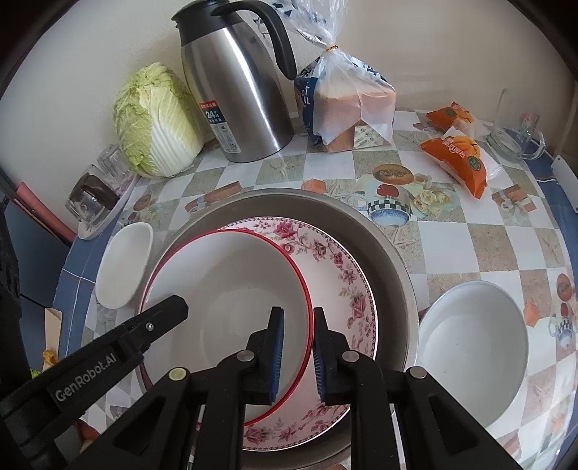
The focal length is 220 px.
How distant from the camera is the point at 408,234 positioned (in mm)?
207

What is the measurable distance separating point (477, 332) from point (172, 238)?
29.6 centimetres

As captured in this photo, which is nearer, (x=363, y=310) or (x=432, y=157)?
(x=363, y=310)

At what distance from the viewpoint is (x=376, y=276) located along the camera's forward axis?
14.0 cm

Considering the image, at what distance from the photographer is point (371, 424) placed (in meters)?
0.044

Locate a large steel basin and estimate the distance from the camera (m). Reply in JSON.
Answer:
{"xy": [390, 246], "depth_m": 0.142}

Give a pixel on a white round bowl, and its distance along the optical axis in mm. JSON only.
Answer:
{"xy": [473, 347], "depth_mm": 132}

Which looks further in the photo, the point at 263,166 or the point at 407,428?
the point at 263,166

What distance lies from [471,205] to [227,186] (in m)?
0.331

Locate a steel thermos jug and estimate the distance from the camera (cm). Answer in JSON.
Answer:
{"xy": [238, 94], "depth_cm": 22.3}

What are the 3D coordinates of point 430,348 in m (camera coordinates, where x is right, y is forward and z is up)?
(0.109, 0.140, -0.074)

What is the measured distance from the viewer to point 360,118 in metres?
0.216

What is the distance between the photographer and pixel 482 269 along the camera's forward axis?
0.168 meters

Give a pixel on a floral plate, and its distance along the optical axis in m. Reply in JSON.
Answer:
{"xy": [339, 267], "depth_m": 0.157}

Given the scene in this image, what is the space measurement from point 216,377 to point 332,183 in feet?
0.800

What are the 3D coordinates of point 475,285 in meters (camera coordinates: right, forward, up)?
(0.134, 0.121, -0.022)

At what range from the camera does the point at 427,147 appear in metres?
0.227

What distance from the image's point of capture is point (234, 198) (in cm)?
19.9

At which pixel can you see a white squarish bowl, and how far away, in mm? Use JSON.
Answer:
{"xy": [122, 267], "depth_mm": 242}

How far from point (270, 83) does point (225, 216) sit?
0.199 m

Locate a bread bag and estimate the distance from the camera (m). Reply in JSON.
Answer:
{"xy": [350, 105], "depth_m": 0.201}

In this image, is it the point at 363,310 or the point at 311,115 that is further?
the point at 311,115

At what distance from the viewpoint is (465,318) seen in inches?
5.36
